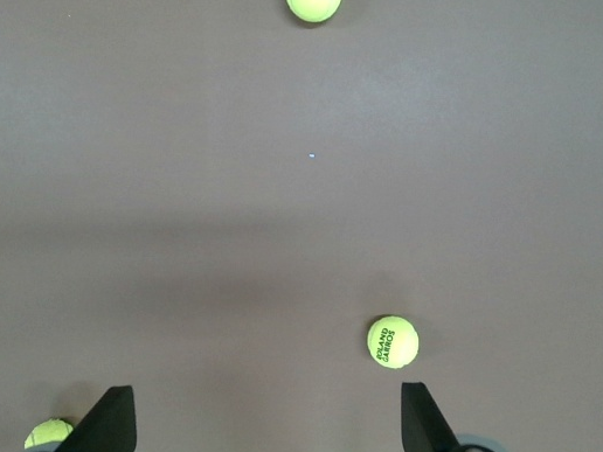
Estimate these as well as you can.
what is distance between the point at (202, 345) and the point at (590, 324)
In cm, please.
I'd say 55.8 cm.
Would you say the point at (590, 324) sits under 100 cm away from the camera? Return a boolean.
True
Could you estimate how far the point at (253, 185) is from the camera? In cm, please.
61.7 cm or so.
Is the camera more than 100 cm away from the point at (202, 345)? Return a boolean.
False
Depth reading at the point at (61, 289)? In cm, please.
64.9 cm from the camera.
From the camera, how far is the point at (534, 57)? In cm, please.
I'd say 58.1 cm.
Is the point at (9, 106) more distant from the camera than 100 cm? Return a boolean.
False
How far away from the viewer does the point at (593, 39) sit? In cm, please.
I'd say 57.6 cm.
